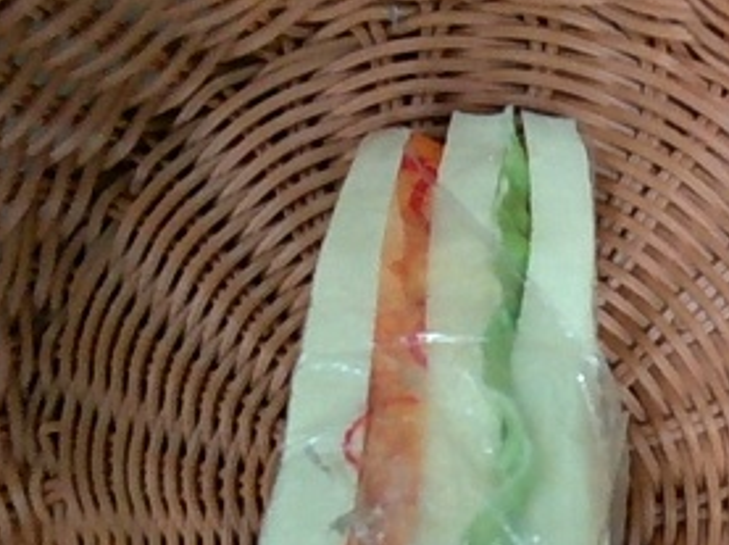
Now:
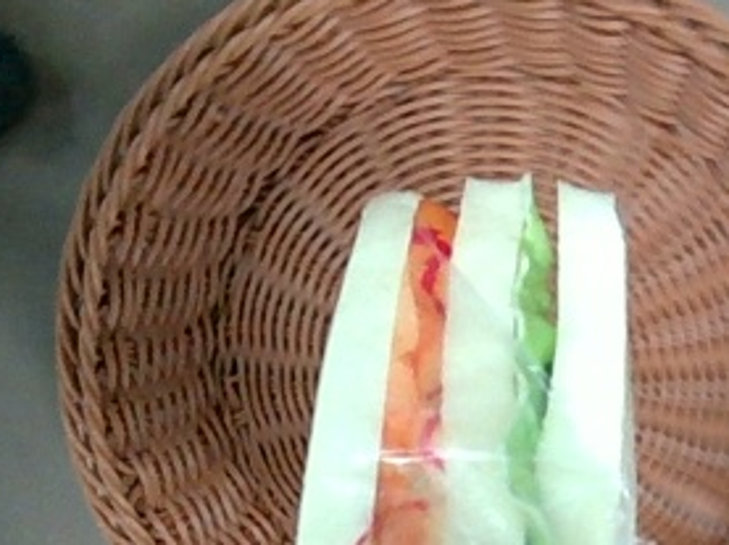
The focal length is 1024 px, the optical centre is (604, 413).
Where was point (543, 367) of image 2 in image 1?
moved
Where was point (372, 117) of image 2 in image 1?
[346, 50]
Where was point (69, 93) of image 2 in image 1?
out of view
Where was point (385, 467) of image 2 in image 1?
moved
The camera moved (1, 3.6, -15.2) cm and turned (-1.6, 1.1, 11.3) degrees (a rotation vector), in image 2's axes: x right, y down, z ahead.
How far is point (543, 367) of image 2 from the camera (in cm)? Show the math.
Same point in image 1: it moved, so can't triangulate
Depth by eye ≈ 16.7 cm
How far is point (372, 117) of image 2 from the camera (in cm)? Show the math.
Same point in image 1: (346, 50)
Lens distortion: small
Without the rotation = (346, 50) rotated by (1.6, -1.1, -11.3) degrees = (252, 76)
Parallax in x = 252 - 372 = -120 px
Pixels from centre = 252 - 604 = -352 px
Depth = (focal length × move right - pixels from centre × move ahead) / parallax = (1024 × 1 - (-352) × (-15.2)) / (-120) = (1024 - 5350.4) / (-120) = -4326.4 / (-120) = 36.1 cm
